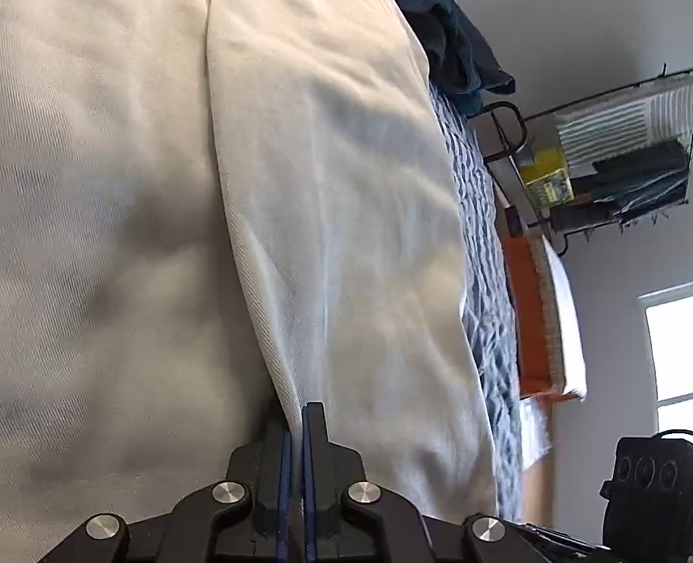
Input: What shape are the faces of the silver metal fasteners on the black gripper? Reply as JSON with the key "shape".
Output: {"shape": "round"}
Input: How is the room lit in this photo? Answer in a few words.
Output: Daylight from a window, with soft shadows
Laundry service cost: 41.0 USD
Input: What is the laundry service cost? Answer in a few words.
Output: 41.0 USD
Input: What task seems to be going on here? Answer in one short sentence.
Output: A gripper is handling a piece of cream fabric, perhaps to fold or straighten it.
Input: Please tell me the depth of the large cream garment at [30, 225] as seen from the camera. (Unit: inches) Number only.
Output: 2.8
